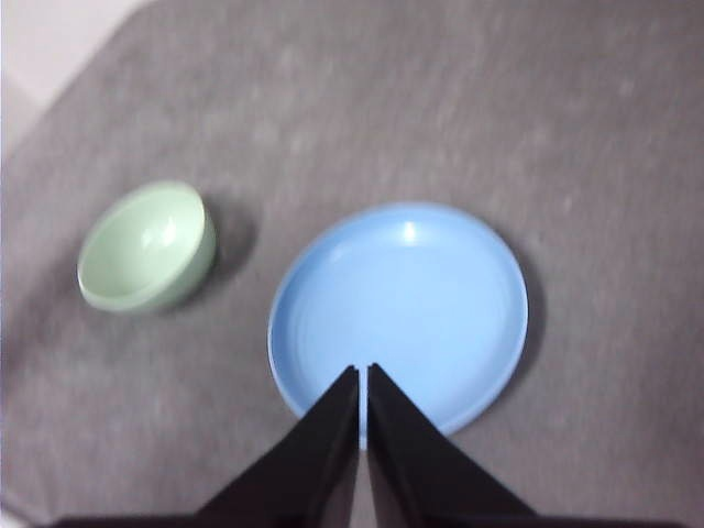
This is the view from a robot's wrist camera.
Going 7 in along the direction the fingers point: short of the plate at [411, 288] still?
Yes
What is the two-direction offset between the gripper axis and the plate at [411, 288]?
4.1 cm right; 9.2 cm down
